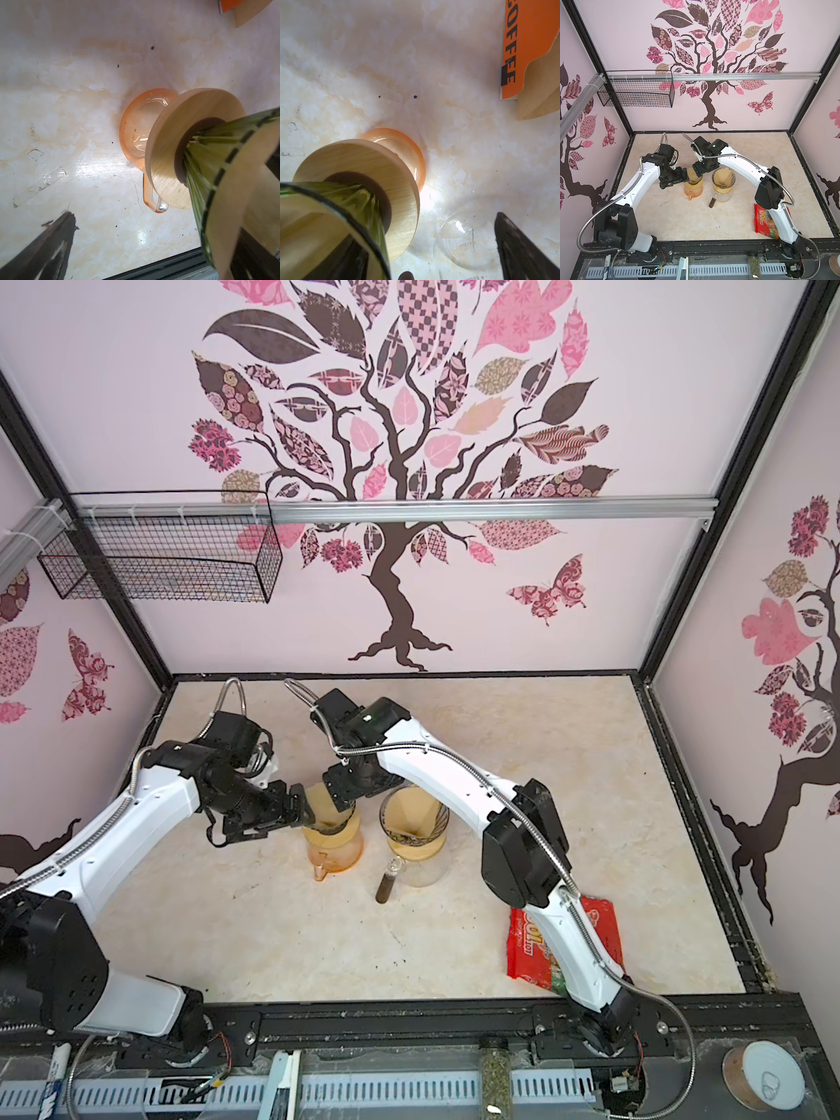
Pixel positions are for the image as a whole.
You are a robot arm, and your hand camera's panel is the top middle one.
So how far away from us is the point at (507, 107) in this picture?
18.4 cm
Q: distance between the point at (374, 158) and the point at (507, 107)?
16.4 cm
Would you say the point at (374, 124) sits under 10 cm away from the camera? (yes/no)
no
